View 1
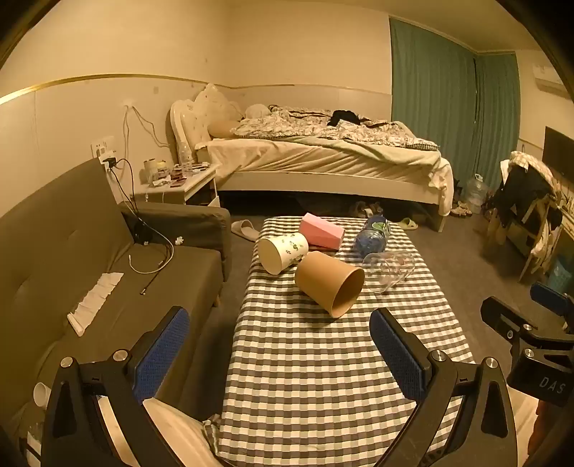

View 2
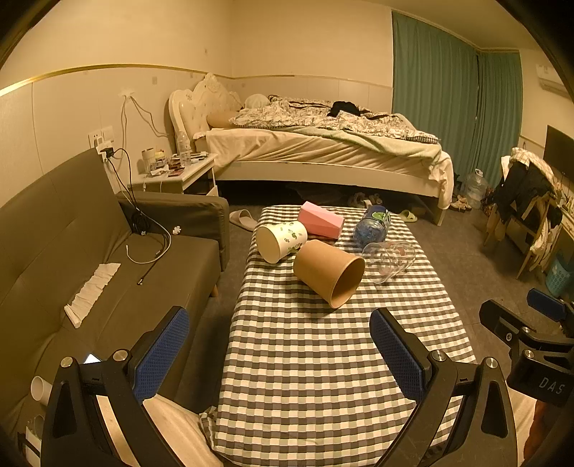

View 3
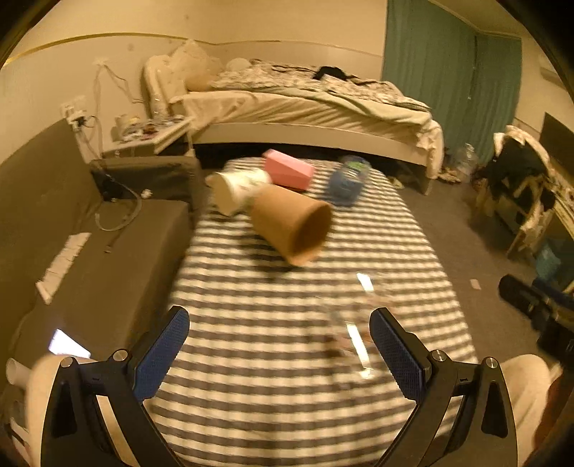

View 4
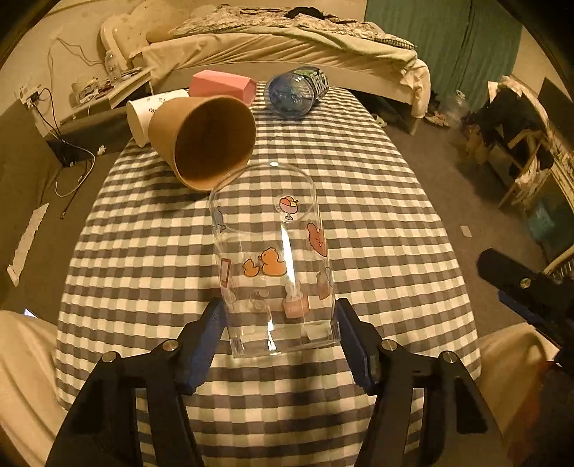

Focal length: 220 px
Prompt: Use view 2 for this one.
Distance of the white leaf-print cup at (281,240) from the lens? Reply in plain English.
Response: In camera coordinates, the white leaf-print cup at (281,240) has a depth of 0.39 m.

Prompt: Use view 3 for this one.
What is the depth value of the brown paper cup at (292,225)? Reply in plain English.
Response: The distance between the lens and the brown paper cup at (292,225) is 0.24 m.

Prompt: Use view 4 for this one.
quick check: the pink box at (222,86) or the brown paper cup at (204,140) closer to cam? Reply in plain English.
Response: Depth-wise, of the pink box at (222,86) and the brown paper cup at (204,140), the nearer is the brown paper cup.

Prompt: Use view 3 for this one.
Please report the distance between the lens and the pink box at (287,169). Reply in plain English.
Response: From where the picture was taken, the pink box at (287,169) is about 0.40 m away.

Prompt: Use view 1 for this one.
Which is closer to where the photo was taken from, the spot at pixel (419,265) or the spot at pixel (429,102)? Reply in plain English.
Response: In the depth comparison of the spot at pixel (419,265) and the spot at pixel (429,102), the closer one is the spot at pixel (419,265).

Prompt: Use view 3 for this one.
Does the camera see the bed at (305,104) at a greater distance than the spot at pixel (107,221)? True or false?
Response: true

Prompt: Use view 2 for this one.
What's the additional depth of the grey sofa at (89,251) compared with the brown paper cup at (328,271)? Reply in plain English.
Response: Relative to the brown paper cup at (328,271), the grey sofa at (89,251) is further back by 0.34 m.

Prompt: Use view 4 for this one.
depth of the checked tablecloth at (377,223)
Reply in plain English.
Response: The image puts the checked tablecloth at (377,223) at a depth of 0.19 m.

